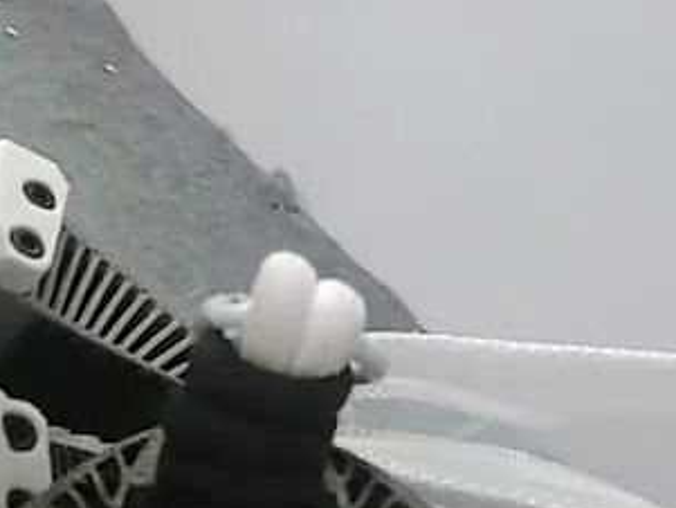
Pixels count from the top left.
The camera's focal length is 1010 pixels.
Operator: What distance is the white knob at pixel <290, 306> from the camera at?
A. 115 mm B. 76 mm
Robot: A. 115 mm
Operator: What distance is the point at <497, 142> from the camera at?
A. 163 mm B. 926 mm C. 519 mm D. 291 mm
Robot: C. 519 mm
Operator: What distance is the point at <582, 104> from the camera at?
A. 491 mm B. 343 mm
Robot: A. 491 mm
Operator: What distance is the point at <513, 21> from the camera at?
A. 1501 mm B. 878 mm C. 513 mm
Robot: C. 513 mm
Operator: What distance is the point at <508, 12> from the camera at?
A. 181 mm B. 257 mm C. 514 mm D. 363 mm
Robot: C. 514 mm
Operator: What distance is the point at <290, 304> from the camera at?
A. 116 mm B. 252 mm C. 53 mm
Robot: A. 116 mm
